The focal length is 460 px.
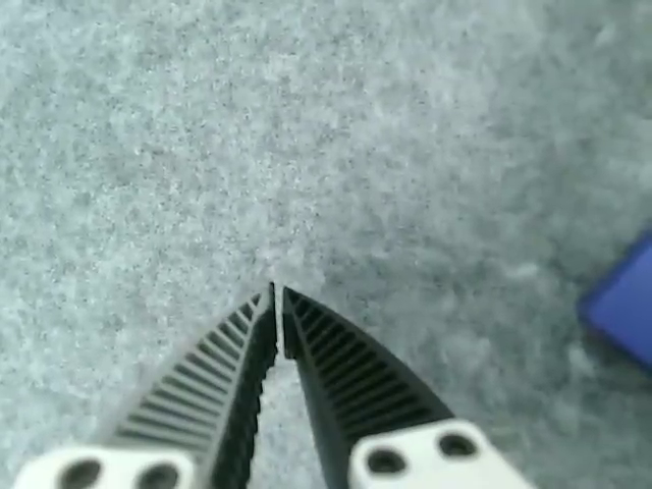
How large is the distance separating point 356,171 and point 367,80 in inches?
1.07

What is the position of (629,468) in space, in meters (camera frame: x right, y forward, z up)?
(0.082, 0.120, -0.060)

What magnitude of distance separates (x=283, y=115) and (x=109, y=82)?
6.5 centimetres

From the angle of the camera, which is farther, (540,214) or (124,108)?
(124,108)

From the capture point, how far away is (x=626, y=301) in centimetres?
11.4

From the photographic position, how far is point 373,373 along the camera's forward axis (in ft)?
0.307

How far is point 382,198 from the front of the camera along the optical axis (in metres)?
0.137

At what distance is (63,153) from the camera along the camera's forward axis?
0.164 meters

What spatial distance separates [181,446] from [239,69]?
0.372 feet

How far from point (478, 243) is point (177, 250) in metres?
0.094

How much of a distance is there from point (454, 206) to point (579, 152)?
3.5cm

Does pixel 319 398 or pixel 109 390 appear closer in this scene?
pixel 319 398

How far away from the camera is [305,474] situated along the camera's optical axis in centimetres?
13.8

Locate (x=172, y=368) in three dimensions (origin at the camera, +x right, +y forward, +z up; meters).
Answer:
(-0.029, 0.095, -0.026)

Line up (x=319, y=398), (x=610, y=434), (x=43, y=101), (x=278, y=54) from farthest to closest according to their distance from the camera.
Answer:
(x=43, y=101) → (x=278, y=54) → (x=610, y=434) → (x=319, y=398)

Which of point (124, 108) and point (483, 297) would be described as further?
point (124, 108)

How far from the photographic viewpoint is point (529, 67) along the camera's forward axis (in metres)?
0.129

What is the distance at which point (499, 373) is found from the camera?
127mm

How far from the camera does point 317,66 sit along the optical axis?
0.465ft

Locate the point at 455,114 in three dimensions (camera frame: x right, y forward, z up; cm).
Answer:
(4.0, 13.3, 3.6)

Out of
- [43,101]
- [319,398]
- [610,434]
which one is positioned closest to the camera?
[319,398]

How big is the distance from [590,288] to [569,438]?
0.040 meters

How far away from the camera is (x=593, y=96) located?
12.6 cm
